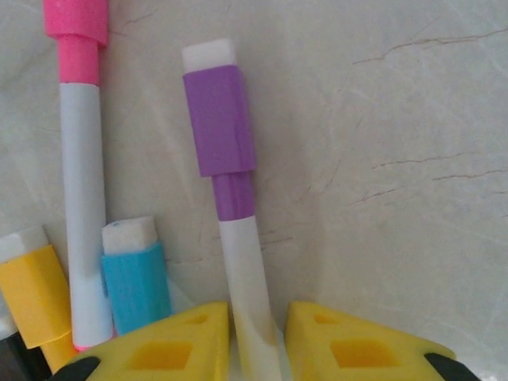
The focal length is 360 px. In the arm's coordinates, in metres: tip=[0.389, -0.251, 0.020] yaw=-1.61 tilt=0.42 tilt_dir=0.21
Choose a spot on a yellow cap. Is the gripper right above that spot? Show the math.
Yellow cap: pixel (29, 293)
Where the gripper would land: (260, 319)
Error right in the picture ~ -0.059 m
Error up in the picture ~ 0.008 m
Picture right, in the arm's axes = (cos(yaw), sin(yaw)) = (cos(-1.61), sin(-1.61)) = (-0.039, -0.999)
Picture up, in the arm's axes = (-sin(yaw), cos(yaw)) = (0.999, -0.039)
Move = error right * picture right + error up * picture up = -0.059 * (-0.039, -0.999) + 0.008 * (0.999, -0.039) = (0.010, 0.059) m
New position = tip + move = (0.389, -0.251) + (0.010, 0.059) = (0.399, -0.192) m
Distance to move = sqrt(0.010**2 + 0.059**2) = 0.060 m
Lined up (within 0.02 m)? 0.060 >= 0.02, so no
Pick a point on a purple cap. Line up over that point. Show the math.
Purple cap: pixel (220, 122)
Where the gripper would land: (260, 319)
Error right in the picture ~ -0.007 m
Error up in the picture ~ 0.050 m
Picture right, in the arm's axes = (cos(yaw), sin(yaw)) = (cos(-1.61), sin(-1.61)) = (-0.039, -0.999)
Picture up, in the arm's axes = (-sin(yaw), cos(yaw)) = (0.999, -0.039)
Move = error right * picture right + error up * picture up = -0.007 * (-0.039, -0.999) + 0.050 * (0.999, -0.039) = (0.050, 0.005) m
New position = tip + move = (0.389, -0.251) + (0.050, 0.005) = (0.439, -0.246) m
Distance to move = sqrt(0.050**2 + 0.005**2) = 0.050 m
Lined up to begin with (within 0.02 m)? 0.050 >= 0.02, so no
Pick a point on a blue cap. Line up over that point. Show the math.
Blue cap: pixel (135, 284)
Where the gripper would land: (260, 319)
Error right in the picture ~ -0.029 m
Error up in the picture ~ 0.012 m
Picture right, in the arm's axes = (cos(yaw), sin(yaw)) = (cos(-1.61), sin(-1.61)) = (-0.039, -0.999)
Picture up, in the arm's axes = (-sin(yaw), cos(yaw)) = (0.999, -0.039)
Move = error right * picture right + error up * picture up = -0.029 * (-0.039, -0.999) + 0.012 * (0.999, -0.039) = (0.013, 0.029) m
New position = tip + move = (0.389, -0.251) + (0.013, 0.029) = (0.402, -0.222) m
Distance to move = sqrt(0.013**2 + 0.029**2) = 0.032 m
Lined up to begin with (within 0.02 m)? 0.032 >= 0.02, so no
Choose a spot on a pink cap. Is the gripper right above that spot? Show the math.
Pink cap: pixel (74, 4)
Where the gripper would land: (260, 319)
Error right in the picture ~ -0.041 m
Error up in the picture ~ 0.077 m
Picture right, in the arm's axes = (cos(yaw), sin(yaw)) = (cos(-1.61), sin(-1.61)) = (-0.039, -0.999)
Picture up, in the arm's axes = (-sin(yaw), cos(yaw)) = (0.999, -0.039)
Move = error right * picture right + error up * picture up = -0.041 * (-0.039, -0.999) + 0.077 * (0.999, -0.039) = (0.079, 0.038) m
New position = tip + move = (0.389, -0.251) + (0.079, 0.038) = (0.468, -0.213) m
Distance to move = sqrt(0.079**2 + 0.038**2) = 0.088 m
Lined up (within 0.02 m)? 0.088 >= 0.02, so no
